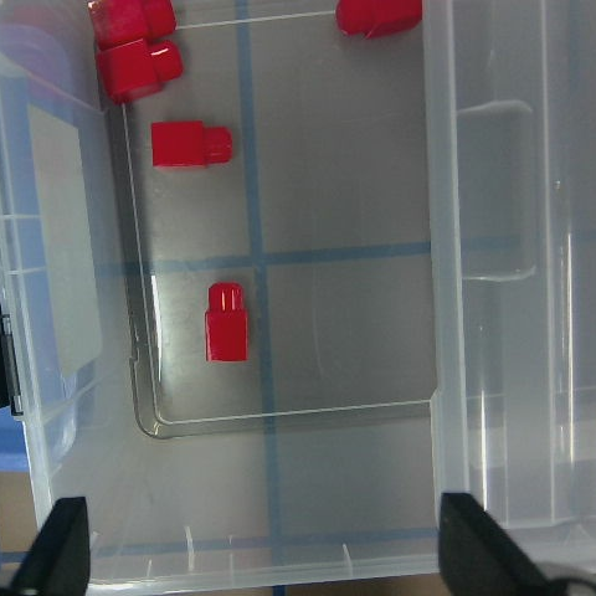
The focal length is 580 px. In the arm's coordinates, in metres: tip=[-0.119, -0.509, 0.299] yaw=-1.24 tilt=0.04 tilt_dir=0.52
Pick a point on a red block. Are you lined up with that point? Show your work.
Red block: at (227, 317)
Going straight down, the gripper lands at: (238, 351)
Error right in the image ≈ -0.007 m
Error up in the image ≈ 0.026 m
Image right, in the arm's axes = (cos(yaw), sin(yaw)) = (cos(-1.24), sin(-1.24)) = (0.325, -0.946)
Image up, in the arm's axes = (-sin(yaw), cos(yaw)) = (0.946, 0.325)
Move = error right * image right + error up * image up = -0.007 * (0.325, -0.946) + 0.026 * (0.946, 0.325) = (0.022, 0.015) m
Target = tip + move = (-0.119, -0.509) + (0.022, 0.015) = (-0.097, -0.494) m
Distance to move = sqrt(0.022^2 + 0.015^2) = 0.027 m
Lined up (within 0.02 m)? 0.027 >= 0.02, so no
